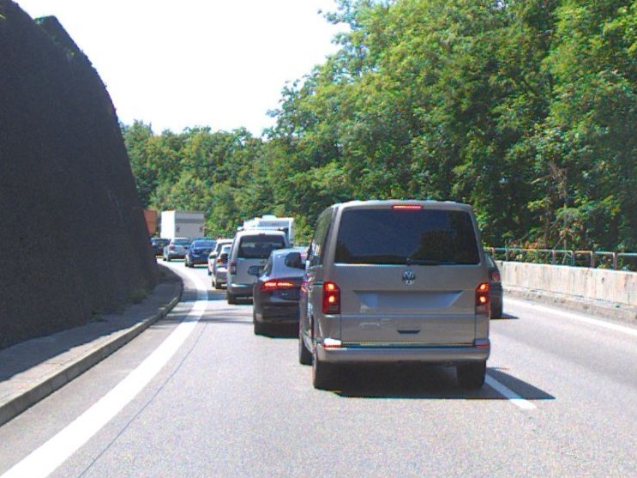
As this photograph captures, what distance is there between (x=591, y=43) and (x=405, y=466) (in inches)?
1510

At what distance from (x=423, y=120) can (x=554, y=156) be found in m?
13.5

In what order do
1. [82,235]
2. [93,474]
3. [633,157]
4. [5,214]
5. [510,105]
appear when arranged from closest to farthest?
[93,474] → [5,214] → [82,235] → [633,157] → [510,105]

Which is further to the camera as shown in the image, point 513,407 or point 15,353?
point 15,353

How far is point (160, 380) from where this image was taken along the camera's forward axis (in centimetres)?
1566

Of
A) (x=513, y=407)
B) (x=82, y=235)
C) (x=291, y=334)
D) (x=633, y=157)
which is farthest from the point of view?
(x=633, y=157)

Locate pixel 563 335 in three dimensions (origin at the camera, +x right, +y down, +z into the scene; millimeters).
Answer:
(4162, 1547, 23328)

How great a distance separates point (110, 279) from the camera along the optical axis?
2896 cm

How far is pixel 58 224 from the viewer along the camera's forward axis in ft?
77.3

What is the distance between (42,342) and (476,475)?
1051cm

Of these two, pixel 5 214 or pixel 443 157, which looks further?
pixel 443 157

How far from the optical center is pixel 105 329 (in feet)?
73.9

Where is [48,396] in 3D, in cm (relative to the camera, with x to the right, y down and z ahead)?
(-271, 150, 1410)

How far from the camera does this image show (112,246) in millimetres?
31266

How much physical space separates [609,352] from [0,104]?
9.82 meters

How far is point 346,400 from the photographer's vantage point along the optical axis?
13945mm

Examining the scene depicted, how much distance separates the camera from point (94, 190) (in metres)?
30.9

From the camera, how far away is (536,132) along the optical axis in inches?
2255

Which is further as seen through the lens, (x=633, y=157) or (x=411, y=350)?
(x=633, y=157)

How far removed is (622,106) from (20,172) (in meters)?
26.4

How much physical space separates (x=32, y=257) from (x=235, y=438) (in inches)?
398

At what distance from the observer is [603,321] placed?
26.6 meters

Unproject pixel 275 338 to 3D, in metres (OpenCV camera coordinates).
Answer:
(-0.69, 1.54, 22.48)
